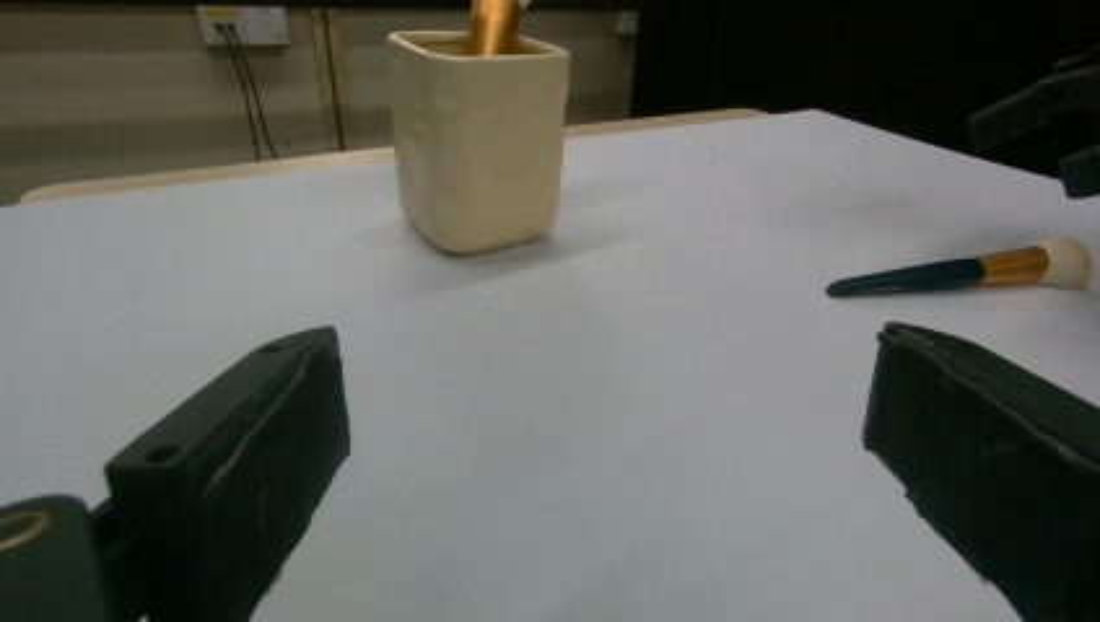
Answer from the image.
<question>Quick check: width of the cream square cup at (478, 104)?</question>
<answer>roughly 9.4 centimetres</answer>
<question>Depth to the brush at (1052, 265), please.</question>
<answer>roughly 33.4 centimetres</answer>
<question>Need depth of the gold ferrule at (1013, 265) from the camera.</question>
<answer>roughly 33.2 centimetres</answer>
